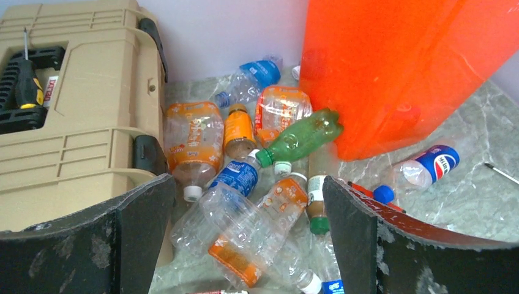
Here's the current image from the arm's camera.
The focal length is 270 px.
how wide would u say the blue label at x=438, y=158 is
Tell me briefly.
50 mm, roughly.
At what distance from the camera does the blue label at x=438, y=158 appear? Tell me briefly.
The camera is 467 mm from the blue label at x=438, y=158.
